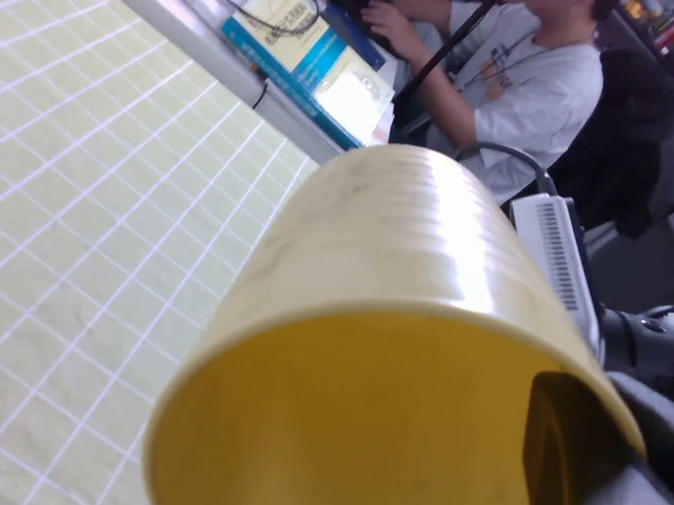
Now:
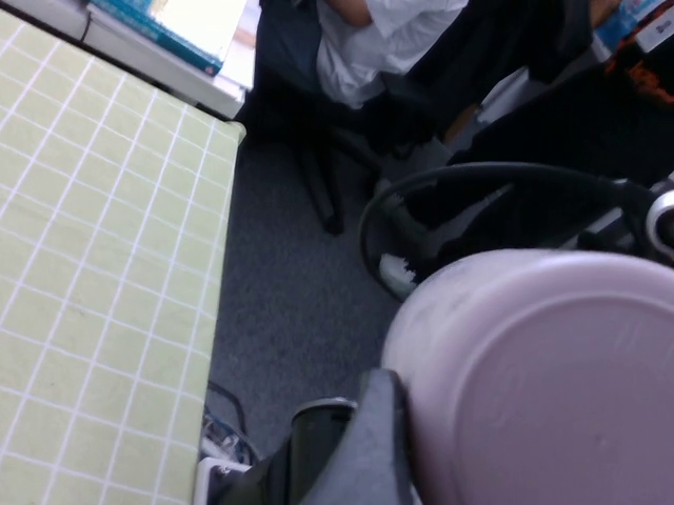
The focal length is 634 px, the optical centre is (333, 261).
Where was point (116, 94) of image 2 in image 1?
[278, 150]
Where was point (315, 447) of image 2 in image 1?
on the gripper
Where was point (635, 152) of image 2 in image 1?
out of view
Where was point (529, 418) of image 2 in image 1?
out of view
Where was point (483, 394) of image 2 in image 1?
out of view
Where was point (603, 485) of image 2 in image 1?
out of view
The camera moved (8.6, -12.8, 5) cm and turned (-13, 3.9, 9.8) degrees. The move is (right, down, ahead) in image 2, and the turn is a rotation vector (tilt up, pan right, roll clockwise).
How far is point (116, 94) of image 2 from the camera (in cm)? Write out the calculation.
In image 1: (278, 150)
Lens distortion: small
Without the rotation = (278, 150) rotated by (13, -3.9, -9.8) degrees = (196, 8)
Parallax in y = 8 - 94 = -86 px
Pixels from centre = 8 - 261 = -253 px
Depth = (focal length * move down - pixels from centre * move ahead) / parallax = (634 * (-12.8) - (-253) * 5) / (-86) = (-8115.2 - (-1265)) / (-86) = -6850.2 / (-86) = 79.7 cm
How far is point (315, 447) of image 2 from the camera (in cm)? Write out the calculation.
In image 1: it moves with the camera, so can't triangulate
Depth ~ 8.5 cm
